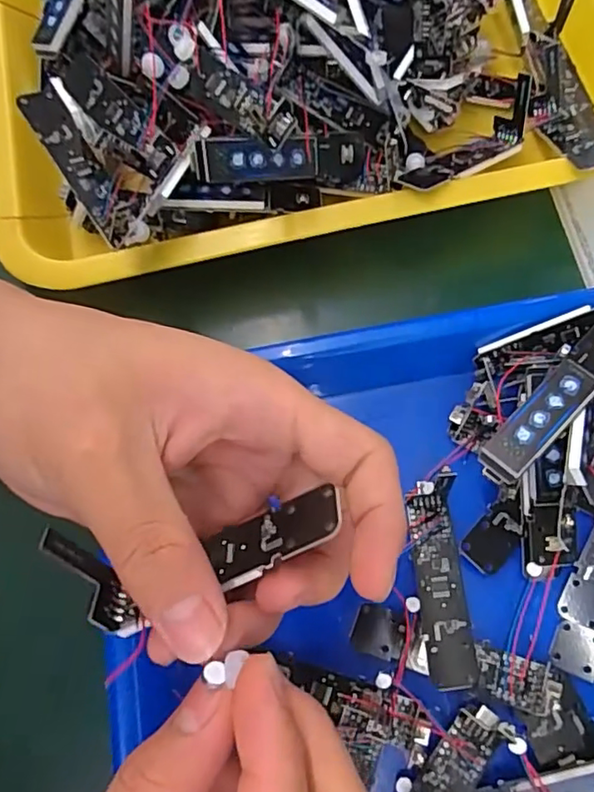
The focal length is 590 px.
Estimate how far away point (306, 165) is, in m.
0.258
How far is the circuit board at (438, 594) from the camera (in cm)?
23.5
